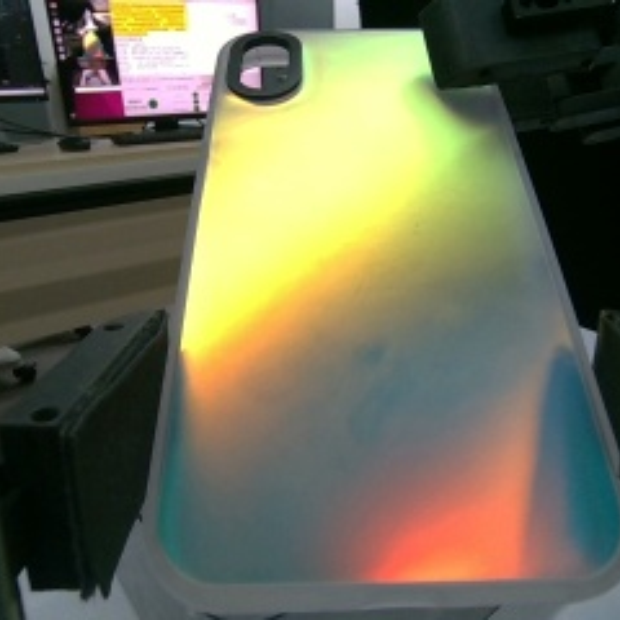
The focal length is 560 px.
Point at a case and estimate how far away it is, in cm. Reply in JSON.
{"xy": [386, 461], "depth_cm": 8.5}
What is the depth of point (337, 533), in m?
0.080
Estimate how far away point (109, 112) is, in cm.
159.5
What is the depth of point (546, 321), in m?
0.097
